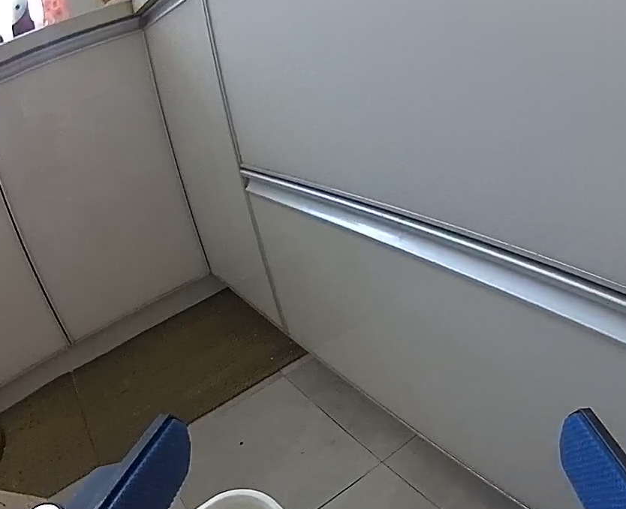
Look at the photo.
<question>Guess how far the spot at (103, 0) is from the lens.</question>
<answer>I'd estimate 36 in.</answer>
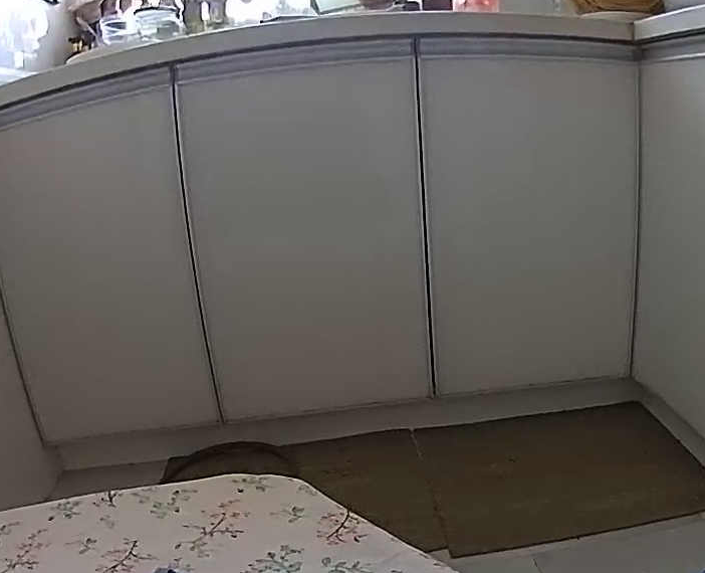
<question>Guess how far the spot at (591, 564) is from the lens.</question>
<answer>I'd estimate 30 in.</answer>
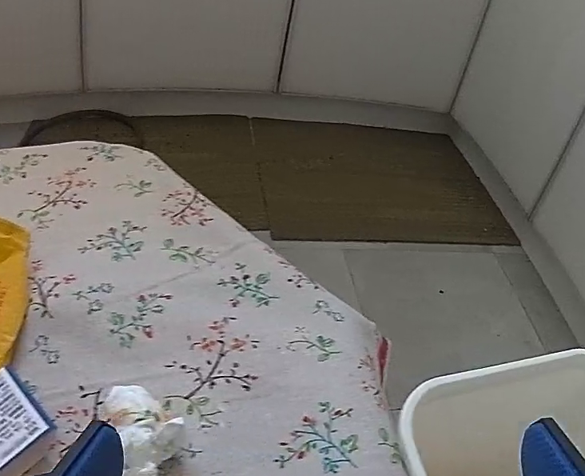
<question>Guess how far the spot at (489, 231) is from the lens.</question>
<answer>I'd estimate 35 in.</answer>
